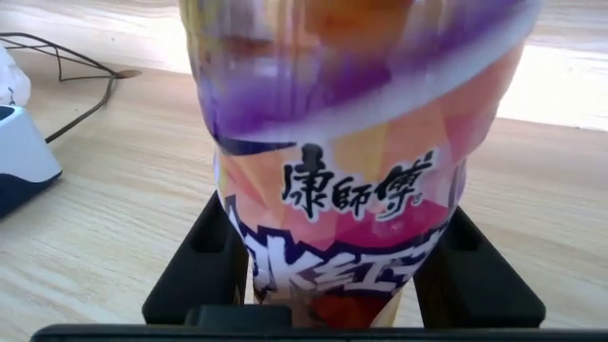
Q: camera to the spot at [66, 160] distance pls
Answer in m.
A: ~0.317 metres
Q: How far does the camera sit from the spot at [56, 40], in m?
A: ~0.590 metres
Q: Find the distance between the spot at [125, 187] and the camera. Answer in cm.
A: ~27.8 centimetres
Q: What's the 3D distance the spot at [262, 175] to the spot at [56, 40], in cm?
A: ~74.9 centimetres
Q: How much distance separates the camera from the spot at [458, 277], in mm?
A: ~73 millimetres
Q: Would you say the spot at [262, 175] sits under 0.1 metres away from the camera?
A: yes
